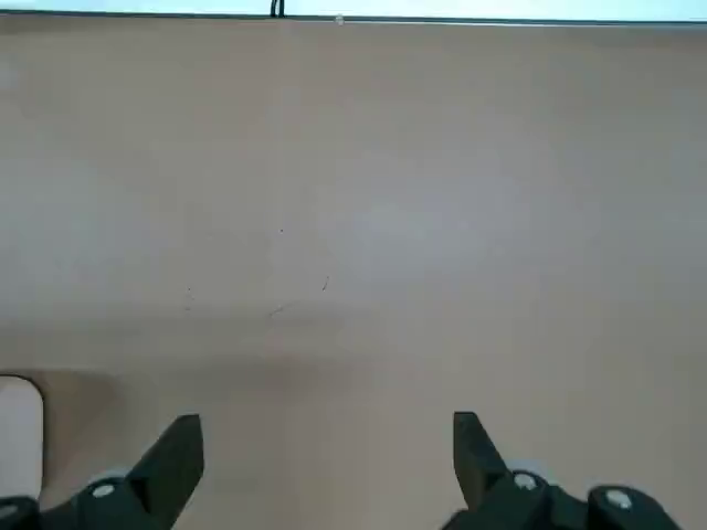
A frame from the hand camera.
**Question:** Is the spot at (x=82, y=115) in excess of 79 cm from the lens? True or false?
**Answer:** False

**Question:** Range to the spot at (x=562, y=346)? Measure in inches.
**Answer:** 21.5 in

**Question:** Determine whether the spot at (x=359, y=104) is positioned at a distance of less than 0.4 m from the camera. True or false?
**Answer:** False

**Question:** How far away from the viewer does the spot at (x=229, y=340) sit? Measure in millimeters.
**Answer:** 543 mm

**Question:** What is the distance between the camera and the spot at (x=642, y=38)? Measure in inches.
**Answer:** 21.9 in

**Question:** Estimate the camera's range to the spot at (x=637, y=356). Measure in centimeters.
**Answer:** 55.1 cm

